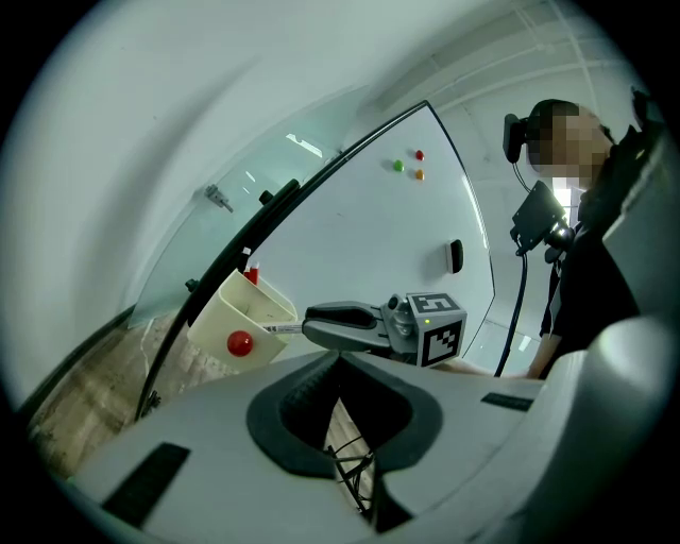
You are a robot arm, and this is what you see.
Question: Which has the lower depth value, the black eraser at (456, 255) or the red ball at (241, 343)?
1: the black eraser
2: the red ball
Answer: 2

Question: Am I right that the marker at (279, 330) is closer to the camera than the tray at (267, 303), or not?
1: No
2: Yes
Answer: 2

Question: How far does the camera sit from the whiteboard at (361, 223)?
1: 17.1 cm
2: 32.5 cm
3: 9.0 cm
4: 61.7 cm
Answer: 2

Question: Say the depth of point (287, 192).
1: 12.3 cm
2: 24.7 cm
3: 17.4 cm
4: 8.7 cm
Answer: 2

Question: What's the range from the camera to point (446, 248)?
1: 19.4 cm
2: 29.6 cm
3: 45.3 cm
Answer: 3

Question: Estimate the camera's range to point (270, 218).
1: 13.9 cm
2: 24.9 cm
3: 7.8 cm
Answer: 2

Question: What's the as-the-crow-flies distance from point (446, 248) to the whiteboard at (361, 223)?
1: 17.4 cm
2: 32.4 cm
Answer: 2

